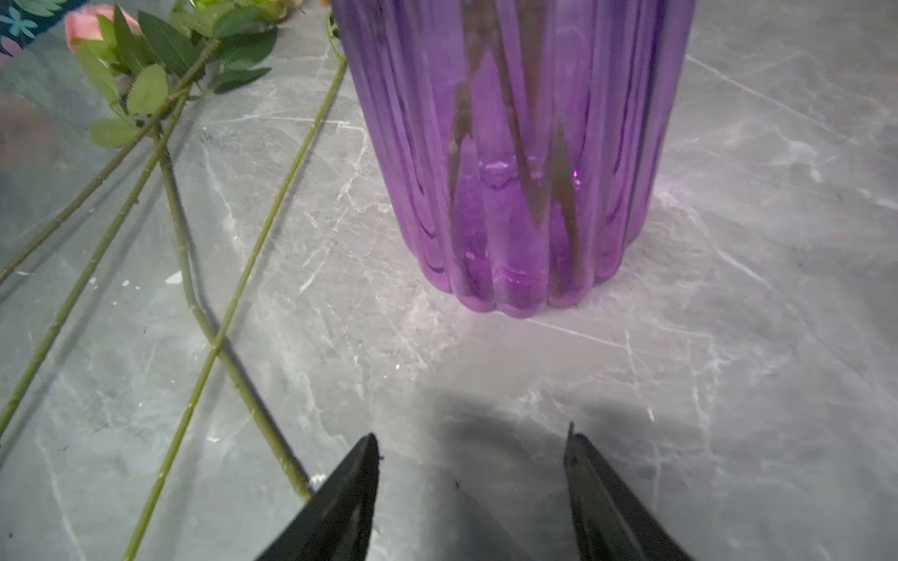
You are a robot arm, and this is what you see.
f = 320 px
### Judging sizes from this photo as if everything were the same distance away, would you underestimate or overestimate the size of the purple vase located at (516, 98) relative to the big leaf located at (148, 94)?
overestimate

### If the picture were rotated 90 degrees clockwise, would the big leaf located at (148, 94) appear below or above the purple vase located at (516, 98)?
above

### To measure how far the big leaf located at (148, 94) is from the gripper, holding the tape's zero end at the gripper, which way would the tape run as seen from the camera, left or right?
left

